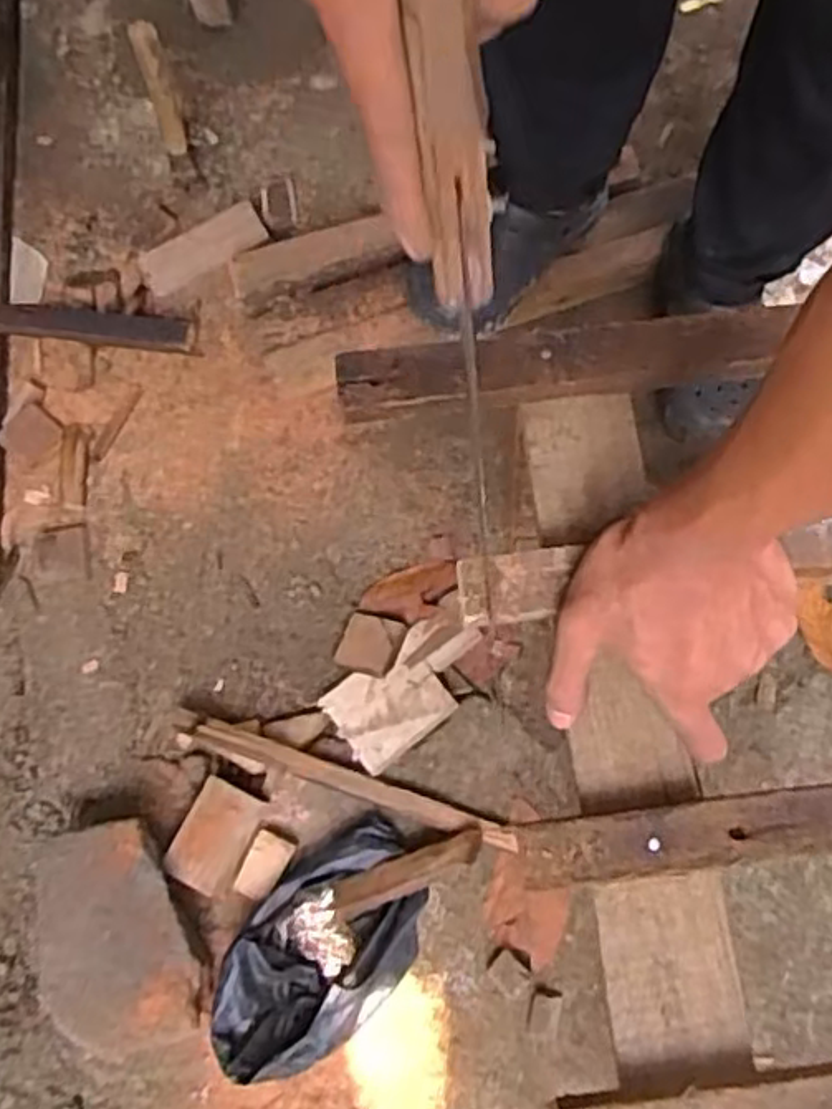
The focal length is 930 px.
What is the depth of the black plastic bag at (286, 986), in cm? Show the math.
Endpoints: (411, 840), (216, 1061)
Physical size ~ 27.5 cm
Size in the image = sqrt((411 - 216)**2 + (1061 - 840)**2) = 295 px
Distance from the camera = focal length * physical size / size in the image = 930 * 27.5 / 295 = 86.7 cm
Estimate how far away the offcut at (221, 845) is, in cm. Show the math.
Endpoints: (241, 789), (188, 890)
Physical size ~ 10.9 cm
Size in the image = sqrt((241 - 188)**2 + (890 - 789)**2) = 114 px
Distance from the camera = focal length * physical size / size in the image = 930 * 10.9 / 114 = 88.9 cm
